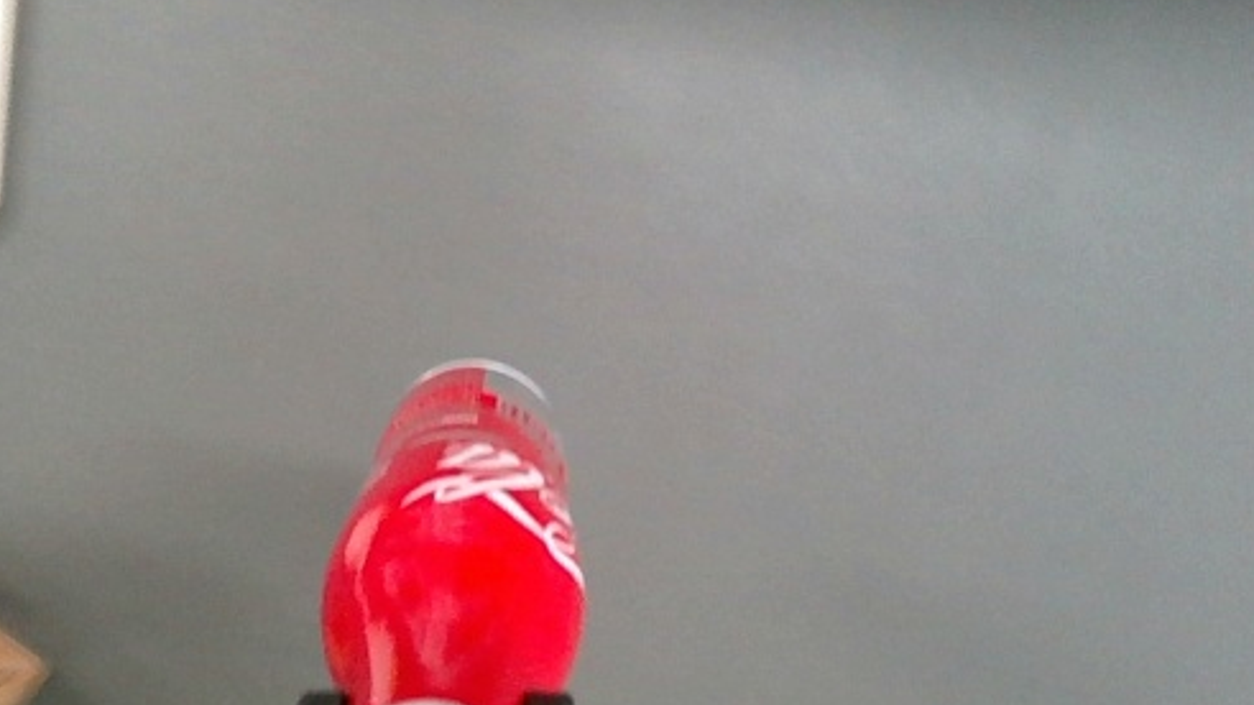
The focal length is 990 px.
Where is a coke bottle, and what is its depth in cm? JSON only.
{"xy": [455, 591], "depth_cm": 14.9}
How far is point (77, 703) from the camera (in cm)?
60.9
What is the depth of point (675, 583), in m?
0.582
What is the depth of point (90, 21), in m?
0.558
